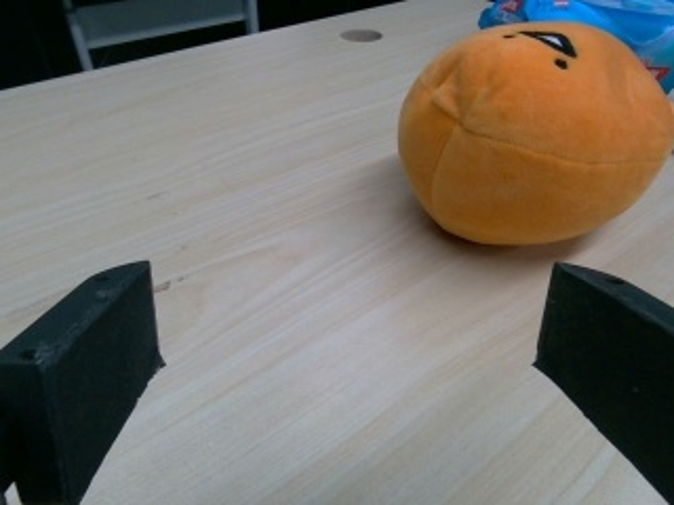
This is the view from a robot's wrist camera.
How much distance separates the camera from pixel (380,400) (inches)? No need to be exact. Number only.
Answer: 8
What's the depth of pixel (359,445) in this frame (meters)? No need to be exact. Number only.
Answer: 0.18
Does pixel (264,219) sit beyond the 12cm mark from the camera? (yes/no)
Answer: yes
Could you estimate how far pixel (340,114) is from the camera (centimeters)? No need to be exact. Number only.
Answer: 39
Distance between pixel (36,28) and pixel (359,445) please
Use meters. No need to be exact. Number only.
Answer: 1.70
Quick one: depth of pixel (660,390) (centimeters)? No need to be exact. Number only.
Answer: 7
